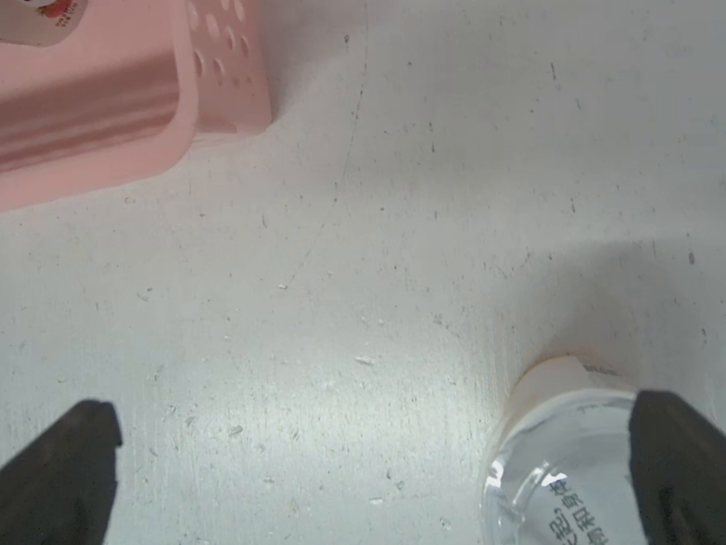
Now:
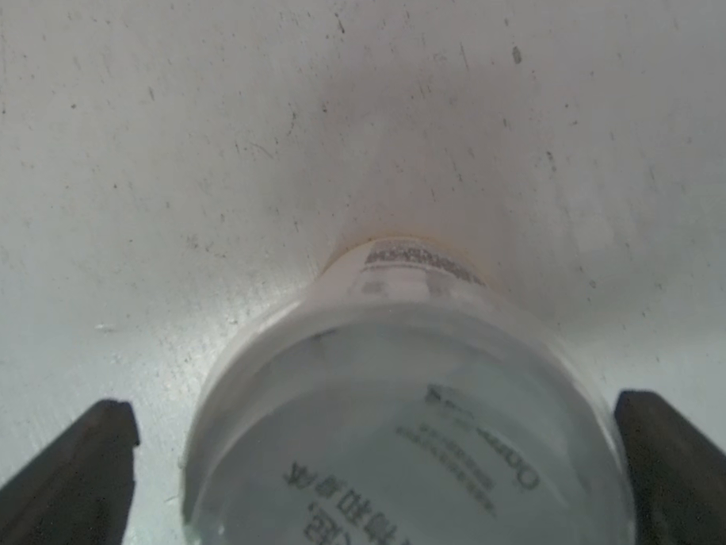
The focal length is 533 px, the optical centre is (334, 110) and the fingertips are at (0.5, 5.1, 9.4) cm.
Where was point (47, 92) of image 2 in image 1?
[368, 195]
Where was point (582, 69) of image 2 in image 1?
out of view
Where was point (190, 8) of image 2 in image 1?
[475, 169]
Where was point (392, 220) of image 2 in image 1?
[582, 343]
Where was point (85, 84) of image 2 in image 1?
[394, 197]
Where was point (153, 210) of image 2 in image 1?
[416, 290]
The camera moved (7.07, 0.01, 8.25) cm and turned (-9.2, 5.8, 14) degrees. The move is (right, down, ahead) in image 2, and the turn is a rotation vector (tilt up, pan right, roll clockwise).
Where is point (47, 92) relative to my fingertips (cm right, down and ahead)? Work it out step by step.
Match in image 1: (368, 195)
Lens distortion: small
Without the rotation = (368, 195) rotated by (9.2, -5.8, -14) degrees = (323, 105)
Parallax in x = 323 - 47 = 276 px
Pixels from centre = 323 - 334 = -11 px
Depth = (focal length * move right - pixels from centre * move ahead) / parallax = (533 * 7.07 - (-11) * 8.25) / 276 = (3768.31 - (-90.75)) / 276 = 3859.06 / 276 = 14.0 cm
Right of the camera = (x - centre x) * depth / focal length = (47 - 334) * 14.0 / 533 = -7.5 cm
Down from the camera = (y - centre y) * depth / focal length = (92 - 110) * 14.0 / 533 = -0.5 cm
From the fingertips = (right, down, depth) - fingertips = (-7.5, -0.5, 14.0) - (0.5, 5.1, 9.4) = (-8.0, -5.6, 4.6) cm
Between the fingers? no
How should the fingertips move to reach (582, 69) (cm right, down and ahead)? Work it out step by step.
Match in image 1: out of view, so can't triangulate
Depth: about 13.0 cm
Right of the camera = (x - centre x) * depth / focal length = (582 - 334) * 13.0 / 533 = 6.0 cm
Down from the camera = (y - centre y) * depth / focal length = (69 - 110) * 13.0 / 533 = -1.0 cm
From the fingertips = (right, down, depth) - fingertips = (6.0, -1.0, 13.0) - (0.5, 5.1, 9.4) = (5.5, -6.1, 3.6) cm
Between the fingers? no
